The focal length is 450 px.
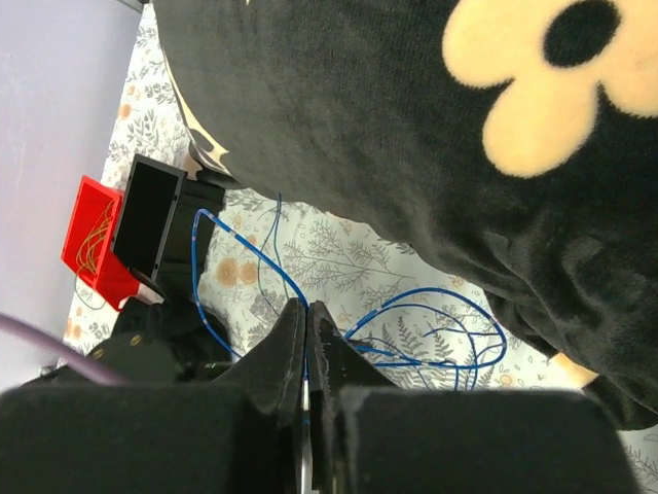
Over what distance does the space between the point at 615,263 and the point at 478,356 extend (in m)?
0.213

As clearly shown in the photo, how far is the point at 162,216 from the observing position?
0.649 metres

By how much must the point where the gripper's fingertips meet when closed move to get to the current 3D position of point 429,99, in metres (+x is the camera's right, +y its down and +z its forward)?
(0.055, -0.091, 0.068)

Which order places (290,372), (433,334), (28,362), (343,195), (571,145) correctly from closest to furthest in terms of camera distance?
(290,372), (571,145), (343,195), (433,334), (28,362)

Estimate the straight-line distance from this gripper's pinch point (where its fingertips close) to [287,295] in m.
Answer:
0.382

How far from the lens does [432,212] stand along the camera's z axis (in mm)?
261

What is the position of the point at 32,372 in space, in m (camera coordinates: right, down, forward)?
(-0.584, 0.246, 0.840)

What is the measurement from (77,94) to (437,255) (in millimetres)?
748

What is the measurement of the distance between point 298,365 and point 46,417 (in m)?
0.061

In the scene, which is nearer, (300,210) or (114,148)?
(300,210)

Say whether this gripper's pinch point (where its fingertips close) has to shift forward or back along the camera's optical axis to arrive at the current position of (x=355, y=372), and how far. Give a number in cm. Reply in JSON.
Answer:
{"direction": "back", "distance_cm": 6.3}

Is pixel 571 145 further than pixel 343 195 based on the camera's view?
No

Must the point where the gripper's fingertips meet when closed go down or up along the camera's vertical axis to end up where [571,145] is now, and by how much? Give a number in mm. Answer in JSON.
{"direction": "up", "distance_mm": 62}

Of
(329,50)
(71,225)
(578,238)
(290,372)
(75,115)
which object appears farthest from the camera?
(75,115)

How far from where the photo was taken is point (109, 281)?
0.638 metres

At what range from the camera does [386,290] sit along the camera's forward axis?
457mm

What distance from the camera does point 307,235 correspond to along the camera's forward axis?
0.518 meters

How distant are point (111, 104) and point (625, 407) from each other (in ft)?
2.888

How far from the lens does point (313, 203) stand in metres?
0.366

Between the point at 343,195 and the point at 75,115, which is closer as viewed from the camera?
the point at 343,195

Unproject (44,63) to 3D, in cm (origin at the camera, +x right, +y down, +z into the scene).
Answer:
(-47.1, -30.4, 71.2)

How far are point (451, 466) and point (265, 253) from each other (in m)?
0.529

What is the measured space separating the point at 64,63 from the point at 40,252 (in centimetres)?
33.7

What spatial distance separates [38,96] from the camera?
718 millimetres

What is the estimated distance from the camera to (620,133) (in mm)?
175

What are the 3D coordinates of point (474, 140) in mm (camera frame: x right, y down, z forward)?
(68, -50, 212)

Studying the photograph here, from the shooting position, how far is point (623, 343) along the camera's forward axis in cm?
23.0
